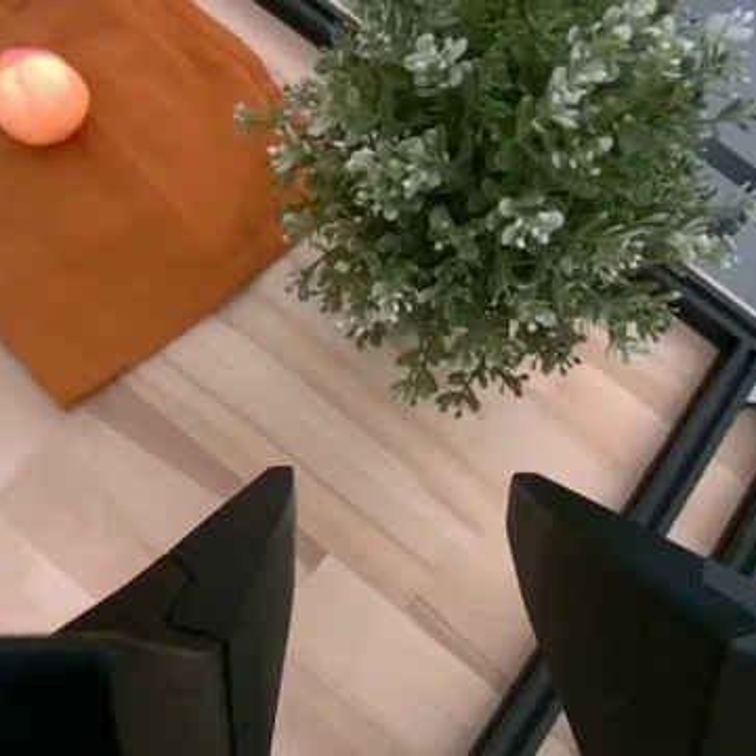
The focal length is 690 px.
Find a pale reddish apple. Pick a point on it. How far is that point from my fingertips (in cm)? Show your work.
Where the fingertips would meet: pixel (395, 500), depth ≈ 10.9 cm
Pale reddish apple: pixel (34, 95), depth ≈ 36.9 cm
Ahead = object depth - fingertip depth = 36.9 - 10.9 = 26.0 cm
Right of the fingertips ≈ -17.1 cm
Down from the fingertips ≈ -17.5 cm
Distance = √(ahead² + right² + down²) = √(26.0² + (-17.1)² + (-17.5)²) = 35.7 cm
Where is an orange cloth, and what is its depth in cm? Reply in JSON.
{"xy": [116, 232], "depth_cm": 39.2}
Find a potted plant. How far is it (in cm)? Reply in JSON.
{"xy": [515, 171], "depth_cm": 23.2}
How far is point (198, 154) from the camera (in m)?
0.41
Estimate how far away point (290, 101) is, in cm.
28.1
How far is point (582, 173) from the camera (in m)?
0.21
